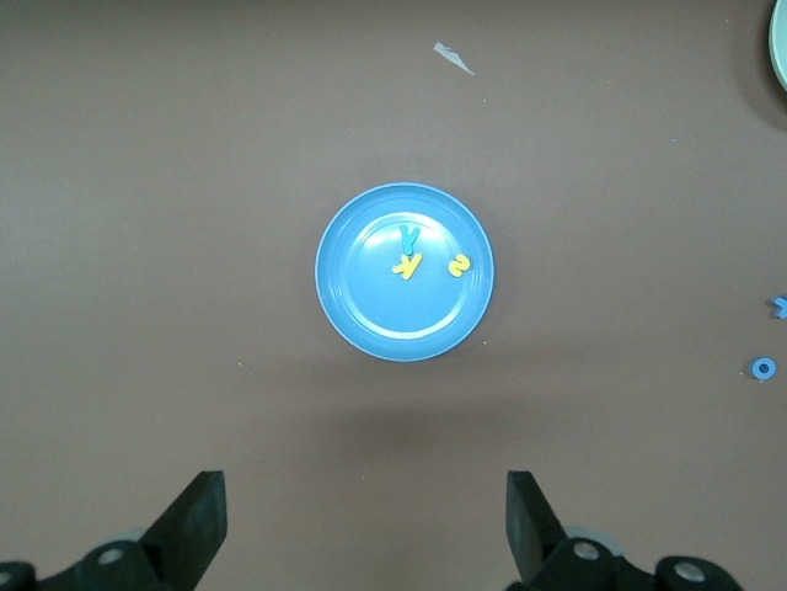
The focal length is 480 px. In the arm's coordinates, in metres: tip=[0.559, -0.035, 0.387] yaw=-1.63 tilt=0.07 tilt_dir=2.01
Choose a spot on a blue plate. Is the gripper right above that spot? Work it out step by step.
Blue plate: pixel (406, 265)
Going straight down, the gripper lands at: (410, 314)
Error right in the image ≈ -0.004 m
Error up in the image ≈ 0.056 m
Image right, in the arm's axes = (cos(yaw), sin(yaw)) = (cos(-1.63), sin(-1.63)) = (-0.059, -0.998)
Image up, in the arm's axes = (-sin(yaw), cos(yaw)) = (0.998, -0.059)
Move = error right × image right + error up × image up = -0.004 × (-0.059, -0.998) + 0.056 × (0.998, -0.059) = (0.056, 0.001) m
New position = tip + move = (0.559, -0.035) + (0.056, 0.001) = (0.615, -0.034) m
Distance to move = √(0.056² + 0.001²) = 0.056 m
Lined up (within 0.02 m)? 0.056 ≥ 0.02, so no
